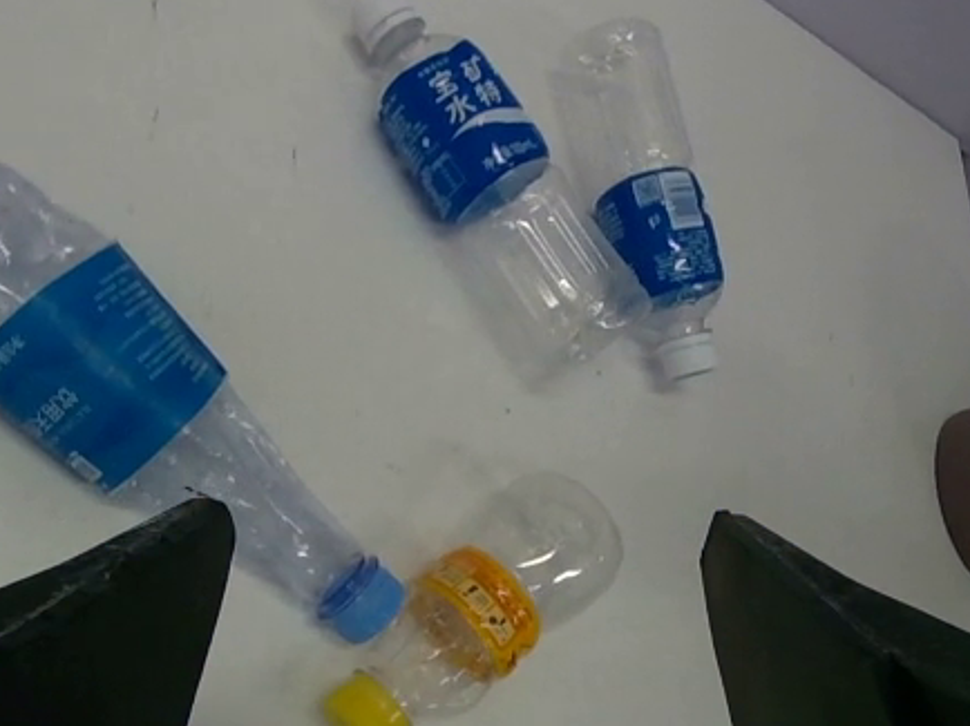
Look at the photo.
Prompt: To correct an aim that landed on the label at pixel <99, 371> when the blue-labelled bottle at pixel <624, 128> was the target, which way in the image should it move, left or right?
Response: right

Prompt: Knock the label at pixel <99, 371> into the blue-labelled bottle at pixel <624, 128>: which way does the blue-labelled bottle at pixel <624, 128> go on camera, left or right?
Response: right

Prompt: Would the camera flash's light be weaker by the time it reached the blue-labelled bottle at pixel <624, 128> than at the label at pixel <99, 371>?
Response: yes

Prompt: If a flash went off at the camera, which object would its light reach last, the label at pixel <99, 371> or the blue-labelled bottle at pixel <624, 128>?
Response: the blue-labelled bottle

